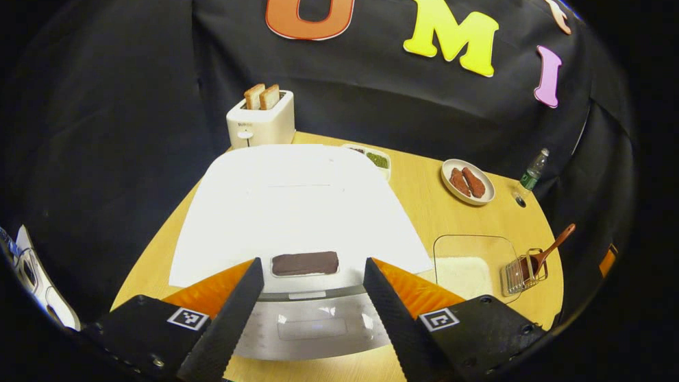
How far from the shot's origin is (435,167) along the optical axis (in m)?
0.631

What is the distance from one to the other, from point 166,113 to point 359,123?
65.6cm

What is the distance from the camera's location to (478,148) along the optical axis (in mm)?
730

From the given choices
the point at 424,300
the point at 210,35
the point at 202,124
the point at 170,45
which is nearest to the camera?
the point at 424,300

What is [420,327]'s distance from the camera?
7.2 centimetres

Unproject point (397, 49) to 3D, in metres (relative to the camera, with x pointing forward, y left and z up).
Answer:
(0.508, -0.185, 0.473)

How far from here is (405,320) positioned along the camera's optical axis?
0.084m

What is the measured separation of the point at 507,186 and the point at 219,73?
1.110m

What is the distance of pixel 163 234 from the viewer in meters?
0.308

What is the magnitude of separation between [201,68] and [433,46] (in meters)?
0.770

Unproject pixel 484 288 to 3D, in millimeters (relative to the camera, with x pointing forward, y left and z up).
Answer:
(324, -292, -226)

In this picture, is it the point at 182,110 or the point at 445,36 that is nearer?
the point at 445,36

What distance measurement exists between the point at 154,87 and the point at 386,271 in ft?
2.492

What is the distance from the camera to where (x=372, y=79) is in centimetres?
58.6

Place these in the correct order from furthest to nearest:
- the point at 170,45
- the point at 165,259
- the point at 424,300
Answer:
the point at 170,45 > the point at 165,259 > the point at 424,300

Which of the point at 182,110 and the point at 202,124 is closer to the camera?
the point at 182,110

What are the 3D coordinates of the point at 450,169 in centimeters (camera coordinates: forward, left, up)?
(61.6, -34.6, 6.8)

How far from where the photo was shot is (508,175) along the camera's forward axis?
0.741 meters

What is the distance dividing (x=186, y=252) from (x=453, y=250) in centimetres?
45.3

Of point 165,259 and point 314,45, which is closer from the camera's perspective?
point 165,259

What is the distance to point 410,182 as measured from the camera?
55.9 centimetres

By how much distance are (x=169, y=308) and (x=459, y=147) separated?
2.936 ft

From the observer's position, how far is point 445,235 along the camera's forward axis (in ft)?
1.413
